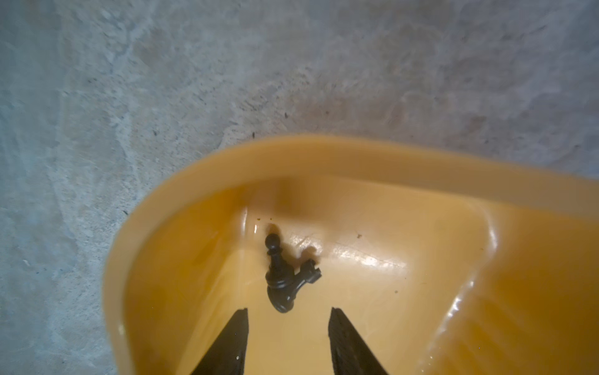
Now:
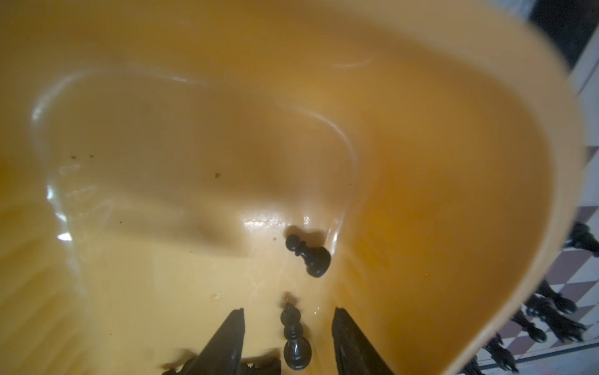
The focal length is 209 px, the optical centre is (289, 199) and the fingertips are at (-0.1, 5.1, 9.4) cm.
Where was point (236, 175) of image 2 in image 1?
[374, 236]
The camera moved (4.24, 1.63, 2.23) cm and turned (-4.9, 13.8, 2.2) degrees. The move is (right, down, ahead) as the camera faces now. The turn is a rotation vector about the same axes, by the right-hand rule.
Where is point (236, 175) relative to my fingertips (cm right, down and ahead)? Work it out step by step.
Match in image 1: (374, 236)
Lens distortion: small
With the camera's turn undone = (374, 236) rotated by (4.9, -13.8, -2.2) degrees = (320, 214)
Disparity in x = 320 - 236 = 84 px
Pixels from centre = 320 - 289 = 31 px
Depth = (focal length · move right - pixels from centre · move ahead) / disparity = (209 · 4.24 - 31 · 2.23) / 84 = (886.16 - 69.13) / 84 = 817.03 / 84 = 9.7 cm
Right of the camera = (x - centre x) · depth / focal length = (236 - 289) · 9.7 / 209 = -2.5 cm
Down from the camera = (y - centre y) · depth / focal length = (175 - 199) · 9.7 / 209 = -1.1 cm
From the fingertips = (right, down, depth) - fingertips = (-2.5, -1.1, 9.7) - (-0.1, 5.1, 9.4) = (-2.4, -6.2, 0.3) cm
Between the fingers? no
